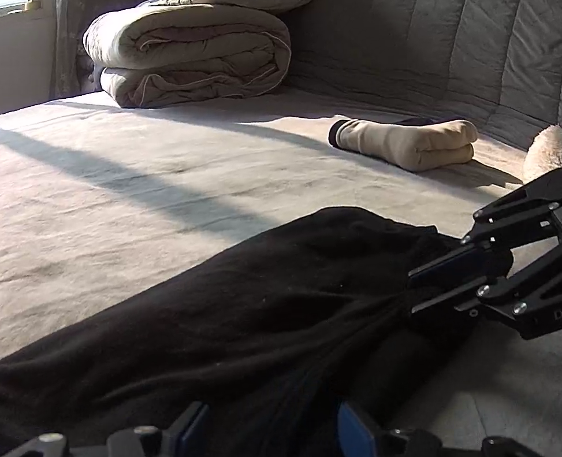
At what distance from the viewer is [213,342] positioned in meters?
0.22

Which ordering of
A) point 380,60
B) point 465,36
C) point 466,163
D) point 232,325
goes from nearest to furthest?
point 232,325 < point 466,163 < point 465,36 < point 380,60

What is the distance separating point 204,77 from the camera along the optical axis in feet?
3.64

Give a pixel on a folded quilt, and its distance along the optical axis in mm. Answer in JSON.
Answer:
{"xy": [192, 58], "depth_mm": 1074}

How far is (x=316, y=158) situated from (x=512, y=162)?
38.2 centimetres

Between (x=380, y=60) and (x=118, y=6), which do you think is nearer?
(x=380, y=60)

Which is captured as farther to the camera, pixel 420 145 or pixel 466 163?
pixel 466 163

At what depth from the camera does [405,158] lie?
23.33 inches

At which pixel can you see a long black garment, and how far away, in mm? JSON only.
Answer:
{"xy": [221, 318], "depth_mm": 236}

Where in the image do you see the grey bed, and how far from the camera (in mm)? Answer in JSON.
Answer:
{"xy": [48, 203], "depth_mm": 442}

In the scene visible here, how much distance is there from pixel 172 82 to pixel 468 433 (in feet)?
3.52

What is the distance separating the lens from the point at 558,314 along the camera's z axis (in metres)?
0.17

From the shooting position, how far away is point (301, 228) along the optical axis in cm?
33.3

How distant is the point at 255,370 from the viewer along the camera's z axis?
201mm

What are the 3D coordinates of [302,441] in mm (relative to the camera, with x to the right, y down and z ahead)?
(9, 89, 167)

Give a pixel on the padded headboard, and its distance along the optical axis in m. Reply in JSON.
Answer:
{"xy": [510, 18], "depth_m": 0.798}

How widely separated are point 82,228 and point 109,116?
25.79 inches

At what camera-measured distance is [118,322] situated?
217 millimetres

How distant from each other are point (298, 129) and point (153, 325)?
614 millimetres

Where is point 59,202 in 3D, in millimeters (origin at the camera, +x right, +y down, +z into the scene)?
(-248, -38, 445)

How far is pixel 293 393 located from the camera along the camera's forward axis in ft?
0.62

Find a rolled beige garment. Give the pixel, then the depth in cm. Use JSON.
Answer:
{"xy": [406, 145], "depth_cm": 58.8}
